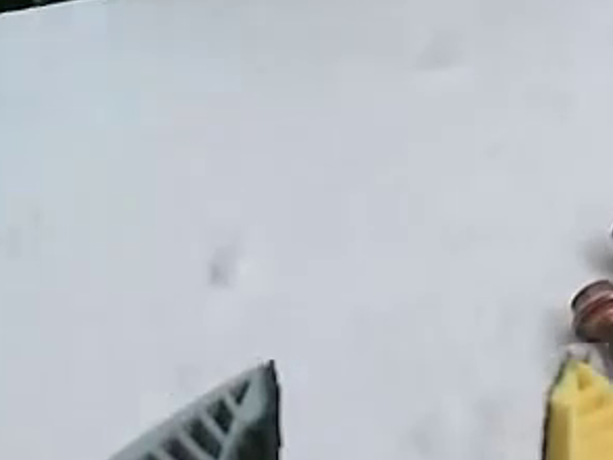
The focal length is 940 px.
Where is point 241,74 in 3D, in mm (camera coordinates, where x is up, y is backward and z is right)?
(74, -447, -31)

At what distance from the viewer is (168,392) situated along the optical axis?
29.8cm

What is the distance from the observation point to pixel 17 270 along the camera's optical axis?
359mm

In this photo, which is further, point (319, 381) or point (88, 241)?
point (88, 241)

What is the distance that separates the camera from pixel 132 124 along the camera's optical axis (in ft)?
1.394

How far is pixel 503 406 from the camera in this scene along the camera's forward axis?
26.8cm

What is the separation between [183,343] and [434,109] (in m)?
0.154

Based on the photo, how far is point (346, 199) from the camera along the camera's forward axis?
0.357m

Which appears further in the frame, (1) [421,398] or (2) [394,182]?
(2) [394,182]

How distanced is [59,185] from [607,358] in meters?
0.235

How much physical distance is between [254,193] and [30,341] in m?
0.100

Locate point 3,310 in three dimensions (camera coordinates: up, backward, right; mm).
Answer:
(-28, -342, -108)

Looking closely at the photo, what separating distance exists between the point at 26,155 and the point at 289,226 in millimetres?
140

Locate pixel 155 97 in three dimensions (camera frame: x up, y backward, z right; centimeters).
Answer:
(6.2, -43.9, -7.0)

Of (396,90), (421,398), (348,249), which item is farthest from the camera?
(396,90)

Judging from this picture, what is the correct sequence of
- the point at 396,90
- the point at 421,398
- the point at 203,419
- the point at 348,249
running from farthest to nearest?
the point at 396,90, the point at 348,249, the point at 421,398, the point at 203,419

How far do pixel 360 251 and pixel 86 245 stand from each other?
10.9 centimetres

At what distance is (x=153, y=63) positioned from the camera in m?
0.462

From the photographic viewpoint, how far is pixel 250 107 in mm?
424

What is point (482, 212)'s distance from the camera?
1.091 feet

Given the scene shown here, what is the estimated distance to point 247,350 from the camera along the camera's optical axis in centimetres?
30.4

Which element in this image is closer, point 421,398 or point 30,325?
point 421,398

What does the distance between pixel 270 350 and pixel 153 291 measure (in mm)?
57
